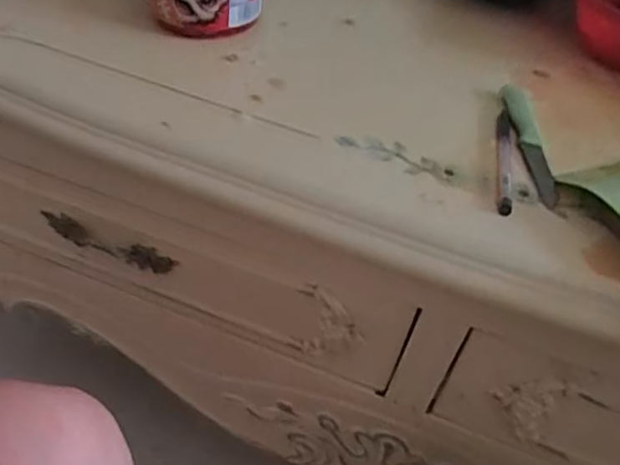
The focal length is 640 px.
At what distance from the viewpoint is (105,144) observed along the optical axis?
49.1 centimetres

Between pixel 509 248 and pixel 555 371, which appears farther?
pixel 555 371

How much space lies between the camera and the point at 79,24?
2.194ft

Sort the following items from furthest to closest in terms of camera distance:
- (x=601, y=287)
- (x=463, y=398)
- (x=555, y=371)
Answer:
1. (x=463, y=398)
2. (x=555, y=371)
3. (x=601, y=287)

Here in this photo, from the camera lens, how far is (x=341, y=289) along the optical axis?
1.698ft

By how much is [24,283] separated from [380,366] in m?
0.40

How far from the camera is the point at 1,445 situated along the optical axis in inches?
11.33

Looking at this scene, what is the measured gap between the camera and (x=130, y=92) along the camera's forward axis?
1.697 feet

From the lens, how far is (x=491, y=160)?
0.51m

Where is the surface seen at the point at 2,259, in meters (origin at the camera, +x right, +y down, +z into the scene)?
(-0.339, 0.030, 0.676)

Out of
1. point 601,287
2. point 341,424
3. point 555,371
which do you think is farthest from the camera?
point 341,424

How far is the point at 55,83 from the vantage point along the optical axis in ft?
1.71

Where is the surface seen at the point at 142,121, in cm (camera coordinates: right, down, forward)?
(-13.0, -8.6, 49.0)

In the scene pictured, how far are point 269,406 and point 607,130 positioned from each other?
1.334 feet

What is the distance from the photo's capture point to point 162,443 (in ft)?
2.69

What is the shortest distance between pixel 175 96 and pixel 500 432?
39.3 cm

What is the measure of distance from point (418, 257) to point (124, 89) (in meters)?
0.27

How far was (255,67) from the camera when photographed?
56.7 cm

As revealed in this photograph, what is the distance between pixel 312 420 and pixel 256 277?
191 millimetres

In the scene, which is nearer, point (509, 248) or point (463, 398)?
point (509, 248)

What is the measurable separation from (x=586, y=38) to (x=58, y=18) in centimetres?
52.7

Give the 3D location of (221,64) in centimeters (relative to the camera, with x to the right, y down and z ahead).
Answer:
(-7.8, -14.5, 55.8)

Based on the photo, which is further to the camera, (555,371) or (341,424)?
(341,424)
